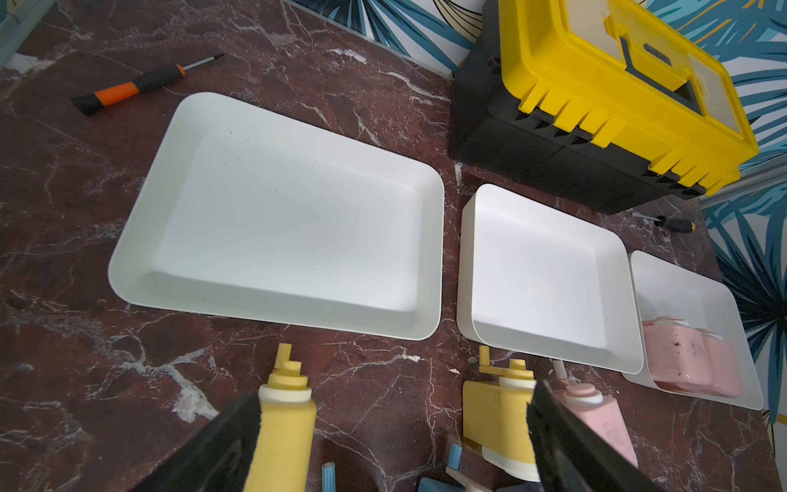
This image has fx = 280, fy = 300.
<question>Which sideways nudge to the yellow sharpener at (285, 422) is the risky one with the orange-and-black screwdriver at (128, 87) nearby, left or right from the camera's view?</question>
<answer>Left</answer>
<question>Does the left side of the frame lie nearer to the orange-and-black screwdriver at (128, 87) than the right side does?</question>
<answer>Yes</answer>
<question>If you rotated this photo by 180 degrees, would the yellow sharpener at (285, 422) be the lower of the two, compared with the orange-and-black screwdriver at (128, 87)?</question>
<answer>No</answer>
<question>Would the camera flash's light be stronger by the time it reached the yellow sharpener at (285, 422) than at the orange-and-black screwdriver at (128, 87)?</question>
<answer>Yes</answer>
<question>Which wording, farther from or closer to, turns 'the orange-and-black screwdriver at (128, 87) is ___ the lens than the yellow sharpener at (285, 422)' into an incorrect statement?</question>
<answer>Closer to</answer>
